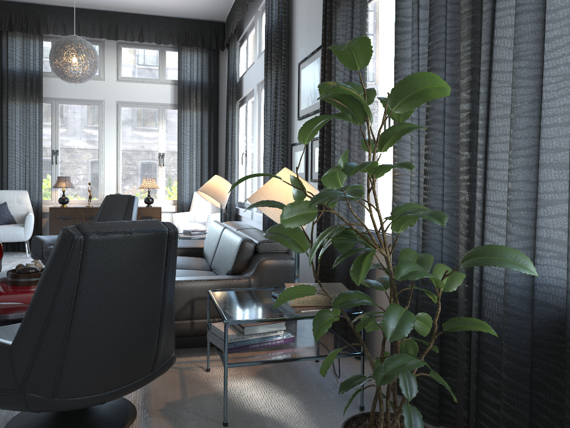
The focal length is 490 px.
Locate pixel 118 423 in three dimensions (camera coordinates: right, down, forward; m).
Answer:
(-0.63, 0.87, 1.87)

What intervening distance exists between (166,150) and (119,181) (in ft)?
2.58

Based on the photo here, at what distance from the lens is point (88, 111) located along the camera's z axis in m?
6.89

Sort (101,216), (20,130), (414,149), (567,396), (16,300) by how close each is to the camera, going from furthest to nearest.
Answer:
(20,130) → (101,216) → (16,300) → (414,149) → (567,396)

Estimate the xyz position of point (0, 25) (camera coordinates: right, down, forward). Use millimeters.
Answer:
(-3695, -2182, 6402)

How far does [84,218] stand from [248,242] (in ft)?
14.1

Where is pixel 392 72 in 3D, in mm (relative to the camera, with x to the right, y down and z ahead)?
(575, -647, 2631)

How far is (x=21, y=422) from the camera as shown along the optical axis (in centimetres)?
186

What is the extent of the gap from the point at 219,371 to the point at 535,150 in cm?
179

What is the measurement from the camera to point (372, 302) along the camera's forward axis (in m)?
1.41

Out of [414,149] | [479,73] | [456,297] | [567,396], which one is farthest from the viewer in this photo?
[414,149]

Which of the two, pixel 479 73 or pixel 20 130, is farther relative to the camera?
pixel 20 130

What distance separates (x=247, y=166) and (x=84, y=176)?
238 centimetres

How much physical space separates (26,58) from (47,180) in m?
1.63

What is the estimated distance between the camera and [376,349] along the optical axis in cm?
266

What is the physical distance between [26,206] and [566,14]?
6.59 meters

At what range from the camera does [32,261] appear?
316 cm

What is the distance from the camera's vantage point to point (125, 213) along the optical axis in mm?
4803

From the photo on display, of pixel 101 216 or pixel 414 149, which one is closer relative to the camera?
pixel 414 149

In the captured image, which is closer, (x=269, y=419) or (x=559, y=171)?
(x=559, y=171)

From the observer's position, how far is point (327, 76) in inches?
122

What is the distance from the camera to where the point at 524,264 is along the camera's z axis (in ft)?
4.10

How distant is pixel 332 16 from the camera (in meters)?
3.03
